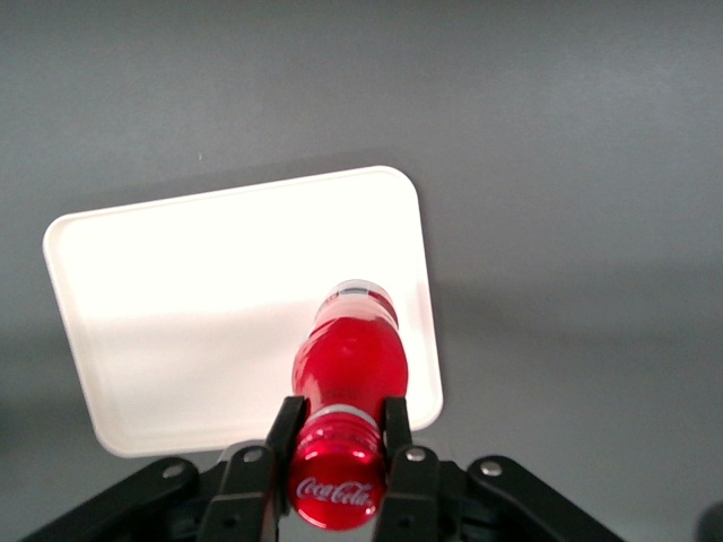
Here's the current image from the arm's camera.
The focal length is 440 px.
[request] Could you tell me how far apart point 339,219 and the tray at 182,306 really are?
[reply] approx. 18.9 cm
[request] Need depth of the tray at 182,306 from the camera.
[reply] approx. 45.2 cm
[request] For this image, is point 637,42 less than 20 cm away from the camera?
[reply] no
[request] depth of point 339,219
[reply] approx. 42.6 cm
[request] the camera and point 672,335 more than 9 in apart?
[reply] yes
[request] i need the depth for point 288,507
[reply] approx. 12.8 cm
